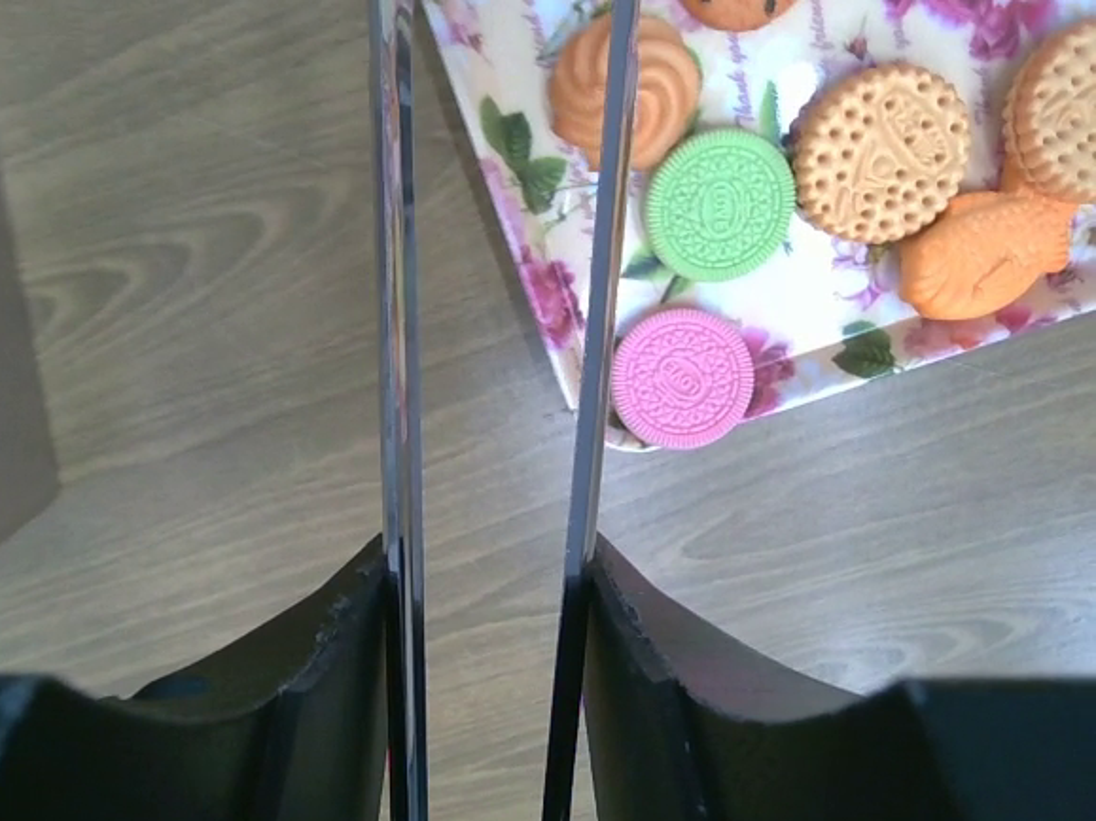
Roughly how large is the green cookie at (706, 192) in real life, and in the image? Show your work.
True span ≈ 4.4 cm
Edge pixels: (669, 155), (771, 257)
Apparent span = √((771 − 669)² + (257 − 155)²) = 144 px
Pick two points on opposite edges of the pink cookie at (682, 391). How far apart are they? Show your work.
True span ≈ 4.5 cm
Edge pixels: (682, 307), (682, 449)
Apparent span = 449 − 307 = 142 px
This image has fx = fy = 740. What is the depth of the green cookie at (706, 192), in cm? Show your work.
Distance from the camera = focal length × true span / apparent span = 740 × 4.4 / 144 = 22.6 cm
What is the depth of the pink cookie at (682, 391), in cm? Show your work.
Distance from the camera = focal length × true span / apparent span = 740 × 4.5 / 142 = 23.5 cm
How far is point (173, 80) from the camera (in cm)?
21.7
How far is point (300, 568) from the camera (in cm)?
28.4
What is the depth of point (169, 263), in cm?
23.9
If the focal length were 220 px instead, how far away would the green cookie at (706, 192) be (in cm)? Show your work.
Distance from the camera = focal length × true span / apparent span = 220 × 4.4 / 144 = 6.7 cm
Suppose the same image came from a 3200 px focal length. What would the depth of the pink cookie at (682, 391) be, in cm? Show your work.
Distance from the camera = focal length × true span / apparent span = 3200 × 4.5 / 142 = 101.4 cm
